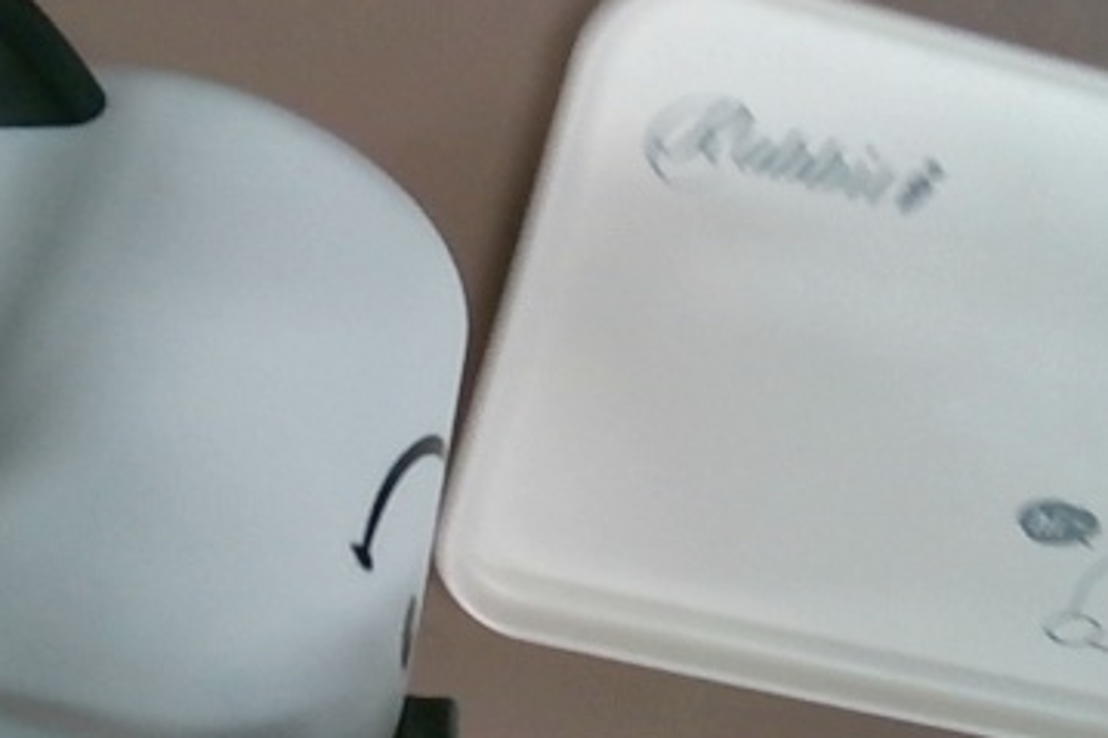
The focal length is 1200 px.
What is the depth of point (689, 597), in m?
0.402
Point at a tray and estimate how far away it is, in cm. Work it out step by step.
Pixel: (952, 381)
Edges: (874, 711), (1057, 63)
Size in pixels = √((1057 − 874)² + (711 − 63)²) = 673 px
Physical size ≈ 22.3 cm
Depth = focal length × physical size / size in pixels = 1200 × 22.3 / 673 = 39.8 cm
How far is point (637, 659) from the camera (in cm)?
40.5
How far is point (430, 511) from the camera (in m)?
0.166
